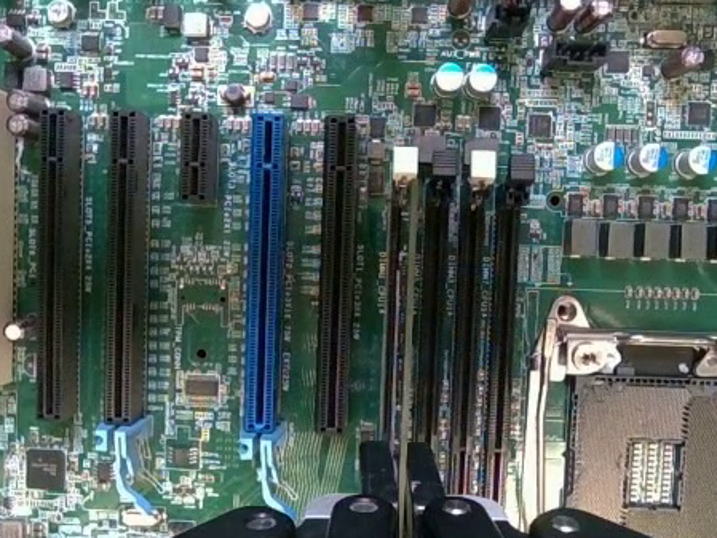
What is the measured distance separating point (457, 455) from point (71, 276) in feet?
0.41

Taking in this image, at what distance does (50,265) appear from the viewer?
0.587 feet

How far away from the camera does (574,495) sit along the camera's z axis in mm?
185

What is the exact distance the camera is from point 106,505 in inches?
7.40

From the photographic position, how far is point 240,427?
0.18 m

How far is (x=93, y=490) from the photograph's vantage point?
0.19 meters

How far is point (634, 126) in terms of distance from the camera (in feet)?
0.60

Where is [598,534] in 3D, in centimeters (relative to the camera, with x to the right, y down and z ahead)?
(3.9, 4.3, 10.1)

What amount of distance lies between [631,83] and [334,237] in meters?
0.10

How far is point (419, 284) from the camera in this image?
0.18 m

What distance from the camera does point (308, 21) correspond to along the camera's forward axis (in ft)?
0.61

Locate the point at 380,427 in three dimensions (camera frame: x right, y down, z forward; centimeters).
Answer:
(0.7, 4.7, 18.6)

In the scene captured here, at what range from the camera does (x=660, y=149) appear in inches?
6.94

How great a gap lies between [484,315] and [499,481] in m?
0.05

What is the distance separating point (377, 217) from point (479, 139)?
0.119 ft

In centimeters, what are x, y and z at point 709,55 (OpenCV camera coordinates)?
(10.2, -6.2, 18.3)

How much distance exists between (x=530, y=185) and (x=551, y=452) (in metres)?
0.08

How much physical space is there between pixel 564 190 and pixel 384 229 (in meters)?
0.05
